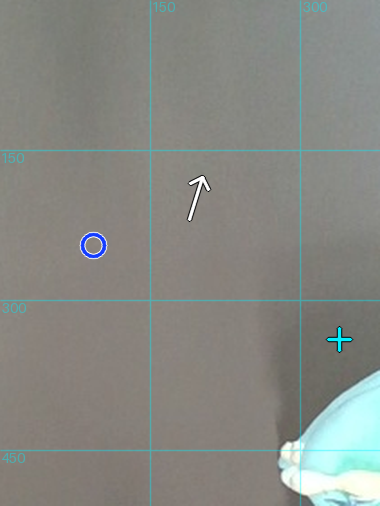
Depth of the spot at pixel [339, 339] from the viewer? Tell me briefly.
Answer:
Roughly 533 mm from the viewpoint.
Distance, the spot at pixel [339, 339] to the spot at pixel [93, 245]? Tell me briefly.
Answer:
About 223 mm.
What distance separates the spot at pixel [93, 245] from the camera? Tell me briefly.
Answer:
Roughly 607 mm from the viewpoint.
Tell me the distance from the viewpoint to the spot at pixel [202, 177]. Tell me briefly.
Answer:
Roughly 589 mm from the viewpoint.
